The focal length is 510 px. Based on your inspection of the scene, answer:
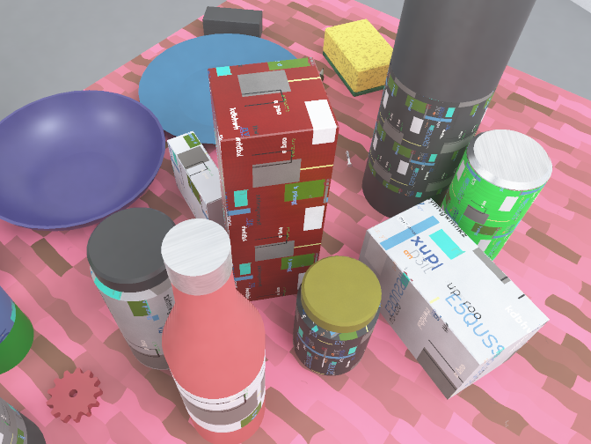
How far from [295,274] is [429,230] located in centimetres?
11.7

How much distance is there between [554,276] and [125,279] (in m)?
0.40

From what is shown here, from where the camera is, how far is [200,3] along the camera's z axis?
2395 mm

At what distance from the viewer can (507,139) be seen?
1.394 feet

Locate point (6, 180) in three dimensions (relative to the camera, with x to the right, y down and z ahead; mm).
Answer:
(-297, -43, 509)

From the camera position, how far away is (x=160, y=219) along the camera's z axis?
13.04 inches

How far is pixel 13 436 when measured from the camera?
0.32m

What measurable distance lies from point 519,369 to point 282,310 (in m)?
0.20

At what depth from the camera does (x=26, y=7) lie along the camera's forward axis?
2.32 m

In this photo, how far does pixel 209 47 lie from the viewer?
660 mm

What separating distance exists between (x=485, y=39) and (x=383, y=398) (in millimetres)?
280

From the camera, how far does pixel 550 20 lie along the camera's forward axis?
240.8 centimetres

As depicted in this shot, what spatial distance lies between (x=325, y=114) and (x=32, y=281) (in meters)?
0.33

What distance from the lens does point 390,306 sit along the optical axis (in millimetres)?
439

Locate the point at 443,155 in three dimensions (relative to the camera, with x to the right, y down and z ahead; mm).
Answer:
(127, -57, 447)

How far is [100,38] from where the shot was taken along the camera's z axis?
7.228 feet

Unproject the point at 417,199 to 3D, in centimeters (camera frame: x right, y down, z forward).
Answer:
(11.6, -2.1, 49.5)

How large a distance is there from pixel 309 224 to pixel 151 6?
2329 mm
